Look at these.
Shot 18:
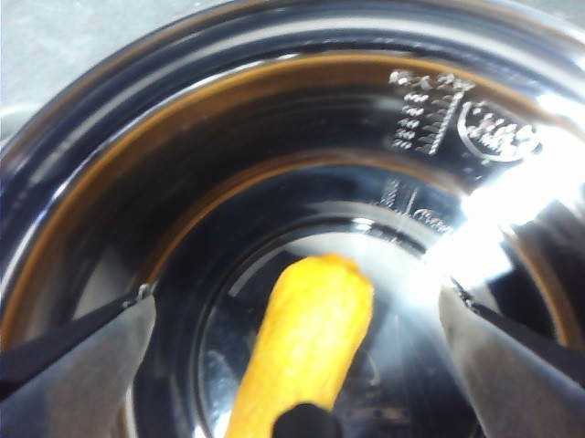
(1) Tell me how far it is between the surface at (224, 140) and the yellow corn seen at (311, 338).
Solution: 84 millimetres
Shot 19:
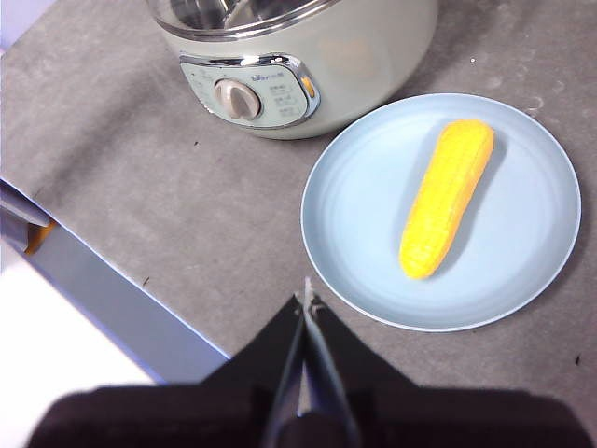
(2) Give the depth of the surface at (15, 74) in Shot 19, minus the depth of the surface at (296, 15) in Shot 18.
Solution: 517 millimetres
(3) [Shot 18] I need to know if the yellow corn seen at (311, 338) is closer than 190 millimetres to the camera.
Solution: Yep
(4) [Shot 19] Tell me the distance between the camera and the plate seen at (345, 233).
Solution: 349 millimetres
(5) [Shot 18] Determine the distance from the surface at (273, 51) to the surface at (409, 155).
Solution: 71 millimetres
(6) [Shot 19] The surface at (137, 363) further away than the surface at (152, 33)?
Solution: Nope
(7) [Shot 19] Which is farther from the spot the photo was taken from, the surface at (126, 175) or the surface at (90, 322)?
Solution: The surface at (126, 175)
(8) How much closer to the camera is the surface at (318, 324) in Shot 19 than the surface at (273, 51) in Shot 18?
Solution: 39 millimetres
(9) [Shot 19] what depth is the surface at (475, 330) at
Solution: 290 millimetres
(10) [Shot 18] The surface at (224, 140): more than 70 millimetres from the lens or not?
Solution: Yep
